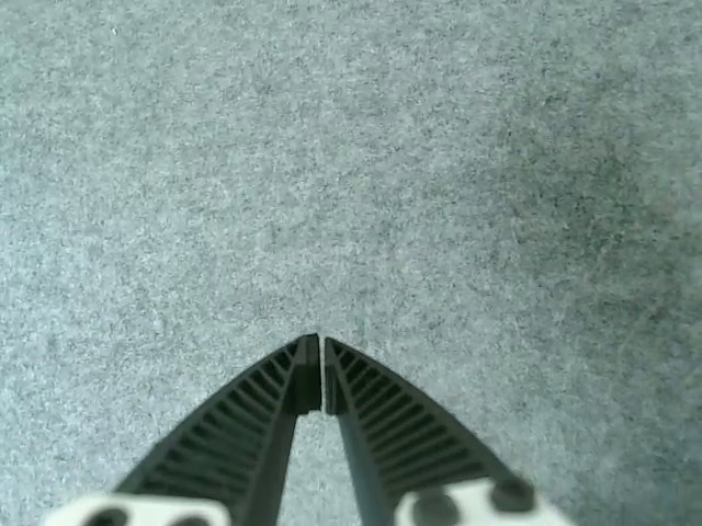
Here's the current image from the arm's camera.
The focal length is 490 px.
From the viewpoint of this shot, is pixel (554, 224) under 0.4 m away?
yep

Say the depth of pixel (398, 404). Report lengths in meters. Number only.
0.103

